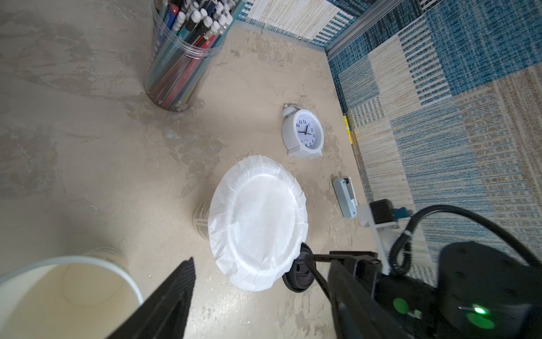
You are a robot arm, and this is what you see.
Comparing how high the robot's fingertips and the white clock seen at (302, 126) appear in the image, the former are lower.
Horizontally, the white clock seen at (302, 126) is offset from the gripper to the right.
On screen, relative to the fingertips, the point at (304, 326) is lower.
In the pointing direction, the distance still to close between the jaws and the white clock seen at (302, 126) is 15.4 inches.
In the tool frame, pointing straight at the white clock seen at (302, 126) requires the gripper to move down.
